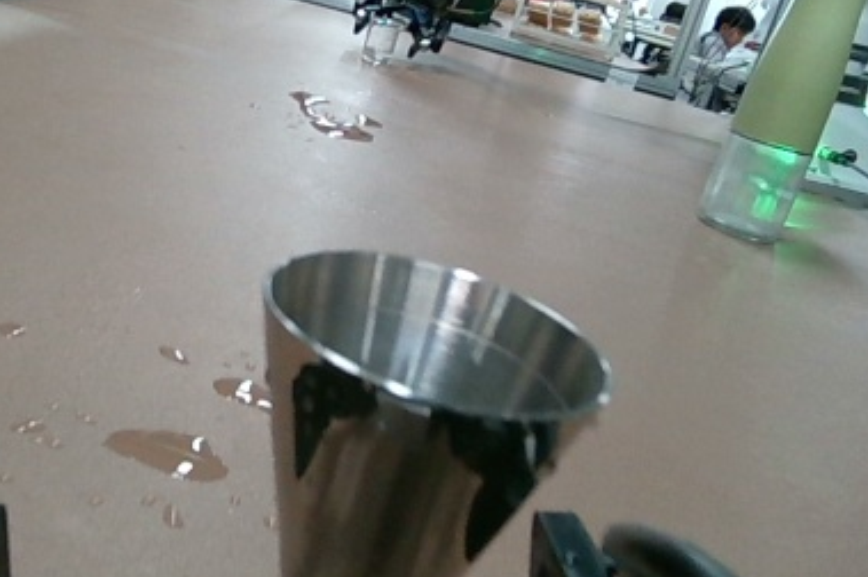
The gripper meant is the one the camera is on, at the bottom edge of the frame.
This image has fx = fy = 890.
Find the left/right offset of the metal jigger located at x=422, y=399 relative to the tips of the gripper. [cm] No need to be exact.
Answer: Right 2 centimetres
